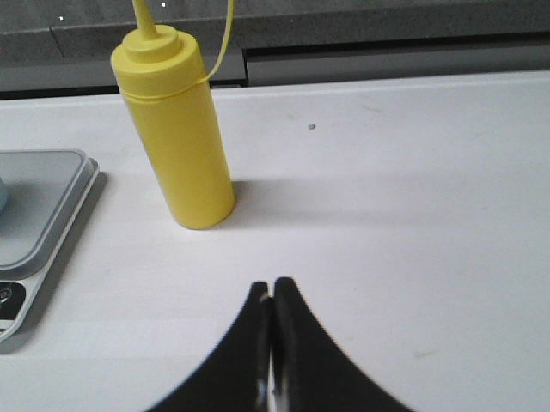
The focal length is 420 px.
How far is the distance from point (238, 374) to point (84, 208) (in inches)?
15.71

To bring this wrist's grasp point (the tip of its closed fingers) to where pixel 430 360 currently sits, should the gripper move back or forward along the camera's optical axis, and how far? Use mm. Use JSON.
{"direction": "forward", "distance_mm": 173}

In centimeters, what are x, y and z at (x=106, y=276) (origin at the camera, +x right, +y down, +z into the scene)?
(-14.2, 6.9, 36.4)

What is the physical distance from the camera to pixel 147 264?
1.209ft

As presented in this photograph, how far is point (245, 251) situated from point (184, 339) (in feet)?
0.289

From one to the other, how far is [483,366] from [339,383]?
10.46 inches

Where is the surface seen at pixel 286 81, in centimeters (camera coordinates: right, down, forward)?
(1.9, -15.2, 55.9)

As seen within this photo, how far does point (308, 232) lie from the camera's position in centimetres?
37.8

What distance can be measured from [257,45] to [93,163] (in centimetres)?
23.1

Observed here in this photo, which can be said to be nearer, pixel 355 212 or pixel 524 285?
pixel 524 285

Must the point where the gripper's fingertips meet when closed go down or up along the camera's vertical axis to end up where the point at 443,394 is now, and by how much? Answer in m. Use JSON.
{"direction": "down", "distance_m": 0.095}

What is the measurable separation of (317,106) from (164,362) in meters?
0.335

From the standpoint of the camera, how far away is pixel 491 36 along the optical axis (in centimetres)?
52.2

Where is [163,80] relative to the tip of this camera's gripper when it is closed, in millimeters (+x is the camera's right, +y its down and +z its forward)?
(-74, -107, 160)

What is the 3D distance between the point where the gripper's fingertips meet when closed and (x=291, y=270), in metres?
0.237

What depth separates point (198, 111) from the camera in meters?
0.302

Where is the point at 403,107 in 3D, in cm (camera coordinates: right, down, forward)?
(15.2, -10.3, 49.3)

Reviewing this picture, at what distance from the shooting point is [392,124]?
1.558ft

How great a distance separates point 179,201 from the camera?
0.363m

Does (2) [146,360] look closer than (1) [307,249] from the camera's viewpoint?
Yes

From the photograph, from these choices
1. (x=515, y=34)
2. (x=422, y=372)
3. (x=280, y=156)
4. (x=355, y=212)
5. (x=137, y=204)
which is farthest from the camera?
(x=515, y=34)

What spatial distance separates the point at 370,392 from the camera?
0.065 meters

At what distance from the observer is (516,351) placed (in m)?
0.289

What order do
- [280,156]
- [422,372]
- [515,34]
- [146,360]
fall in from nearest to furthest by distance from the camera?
[422,372] < [146,360] < [280,156] < [515,34]

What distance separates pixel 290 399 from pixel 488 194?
37.9cm

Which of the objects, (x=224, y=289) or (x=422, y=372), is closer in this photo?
(x=422, y=372)

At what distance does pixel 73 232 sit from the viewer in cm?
40.4
